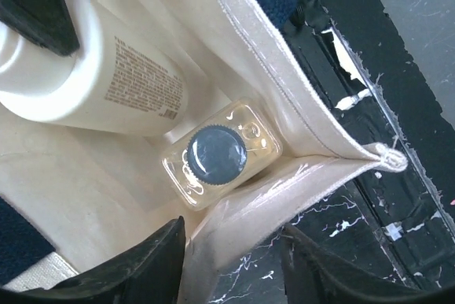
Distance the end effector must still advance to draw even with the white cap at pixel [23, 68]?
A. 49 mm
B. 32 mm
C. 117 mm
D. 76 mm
B
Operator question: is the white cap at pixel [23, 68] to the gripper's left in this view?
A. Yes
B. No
A
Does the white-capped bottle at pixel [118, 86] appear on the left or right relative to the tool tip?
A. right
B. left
B
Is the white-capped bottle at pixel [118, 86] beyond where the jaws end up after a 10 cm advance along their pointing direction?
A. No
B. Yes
A
